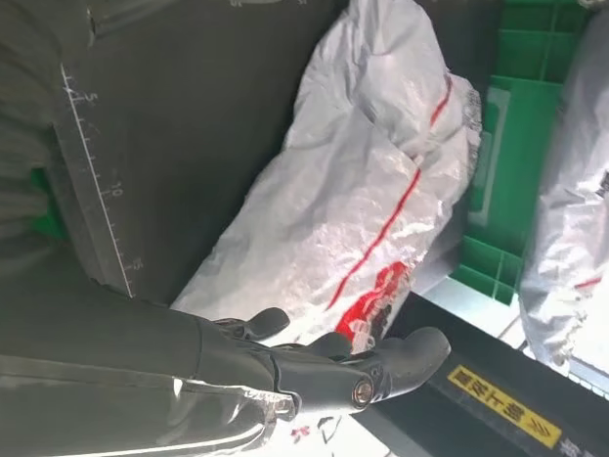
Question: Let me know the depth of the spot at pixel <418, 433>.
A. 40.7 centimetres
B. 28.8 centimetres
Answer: B. 28.8 centimetres

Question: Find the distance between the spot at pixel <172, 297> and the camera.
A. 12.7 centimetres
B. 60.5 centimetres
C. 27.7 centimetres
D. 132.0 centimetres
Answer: C. 27.7 centimetres

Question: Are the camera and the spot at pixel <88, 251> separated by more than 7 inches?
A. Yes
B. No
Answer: A. Yes

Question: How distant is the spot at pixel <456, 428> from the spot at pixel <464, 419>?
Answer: 1.2 centimetres.

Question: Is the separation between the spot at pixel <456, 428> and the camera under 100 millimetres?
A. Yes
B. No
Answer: B. No

